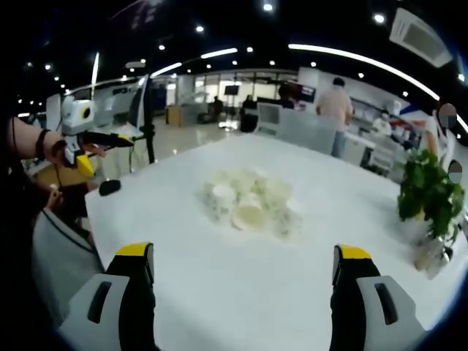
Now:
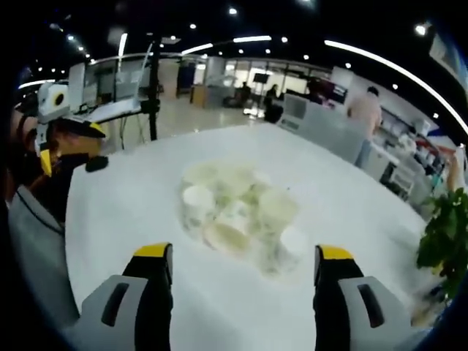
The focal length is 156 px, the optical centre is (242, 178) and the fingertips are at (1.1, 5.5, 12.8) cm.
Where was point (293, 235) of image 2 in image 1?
[294, 202]
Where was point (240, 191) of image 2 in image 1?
[249, 186]
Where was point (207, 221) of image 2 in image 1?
[233, 208]
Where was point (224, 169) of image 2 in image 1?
[232, 172]
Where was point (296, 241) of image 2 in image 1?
[298, 206]
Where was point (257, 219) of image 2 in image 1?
[265, 202]
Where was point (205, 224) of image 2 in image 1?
[232, 210]
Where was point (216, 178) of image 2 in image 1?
[230, 178]
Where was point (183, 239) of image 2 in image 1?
[213, 228]
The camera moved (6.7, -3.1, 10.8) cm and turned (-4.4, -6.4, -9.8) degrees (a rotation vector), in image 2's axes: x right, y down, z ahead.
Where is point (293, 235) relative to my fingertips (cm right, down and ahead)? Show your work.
In image 1: (294, 202)
Lens distortion: small
Without the rotation = (294, 202) rotated by (4.4, 6.4, 9.8) degrees = (309, 201)
Shift in y = 201 - 235 = -34 px
Pixels from centre = 201 - 178 = 23 px
Depth = (focal length * move down - pixels from centre * move ahead) / shift = (156 * (-3.1) - 23 * 10.8) / (-34) = (-483.6 - 248.4) / (-34) = -732 / (-34) = 21.5 cm
Right of the camera: about 7.8 cm
Down from the camera: about 8.6 cm
Offset = (right, down, depth) - fingertips = (7.8, 8.6, 21.5) - (1.1, 5.5, 12.8) = (6.7, 3.1, 8.7) cm
Between the fingers? no
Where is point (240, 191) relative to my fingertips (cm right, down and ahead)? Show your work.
In image 1: (249, 186)
Lens distortion: small
Without the rotation = (249, 186) rotated by (4.4, 6.4, 9.8) degrees = (266, 177)
Shift in x = 266 - 240 = 26 px
Pixels from centre = 266 - 242 = 24 px
Depth = (focal length * move right - pixels from centre * move ahead) / shift = (156 * 6.7 - 24 * 10.8) / 26 = (1045.2 - 259.2) / 26 = 786 / 26 = 30.2 cm
Right of the camera: about -0.2 cm
Down from the camera: about 2.7 cm
Offset = (right, down, depth) - fingertips = (-0.2, 2.7, 30.2) - (1.1, 5.5, 12.8) = (-1.3, -2.8, 17.4) cm
Between the fingers? no
